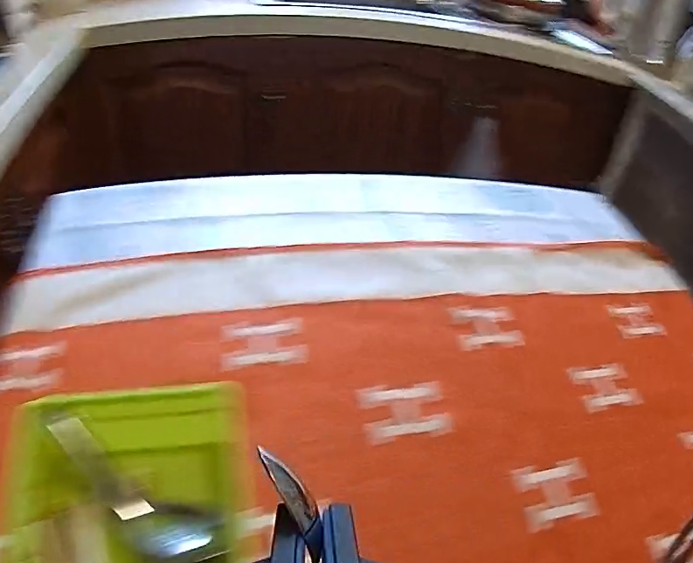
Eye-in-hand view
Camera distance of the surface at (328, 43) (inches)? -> Roughly 34.6 in.
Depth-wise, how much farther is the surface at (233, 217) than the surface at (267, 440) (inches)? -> Estimated 7.4 in.
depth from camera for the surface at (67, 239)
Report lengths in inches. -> Its depth is about 17.7 in.
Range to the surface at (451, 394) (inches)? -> Estimated at 14.1 in.
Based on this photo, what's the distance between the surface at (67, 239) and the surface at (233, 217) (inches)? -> Close to 6.2 in.
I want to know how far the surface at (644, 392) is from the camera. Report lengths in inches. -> 15.3 in from the camera.
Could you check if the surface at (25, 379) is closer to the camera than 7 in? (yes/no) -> no
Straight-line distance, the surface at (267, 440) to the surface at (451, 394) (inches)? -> Roughly 5.1 in.
